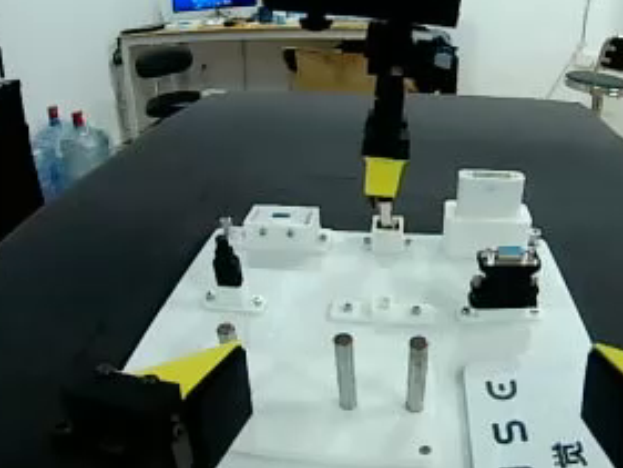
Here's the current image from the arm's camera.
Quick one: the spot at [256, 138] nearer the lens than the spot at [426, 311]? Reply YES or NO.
NO
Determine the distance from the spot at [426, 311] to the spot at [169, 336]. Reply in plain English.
Going straight from the spot at [426, 311] to the spot at [169, 336] covers 5.9 in.
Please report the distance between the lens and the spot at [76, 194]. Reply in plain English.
The distance between the lens and the spot at [76, 194] is 18.2 in.
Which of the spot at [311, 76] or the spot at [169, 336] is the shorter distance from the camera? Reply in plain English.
Measured from the camera, the closer of the spot at [311, 76] and the spot at [169, 336] is the spot at [169, 336].
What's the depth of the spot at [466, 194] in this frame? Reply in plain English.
Seen from the camera, the spot at [466, 194] lies at a depth of 11.7 in.
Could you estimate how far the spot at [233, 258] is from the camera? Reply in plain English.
The distance from the camera to the spot at [233, 258] is 10.7 in.
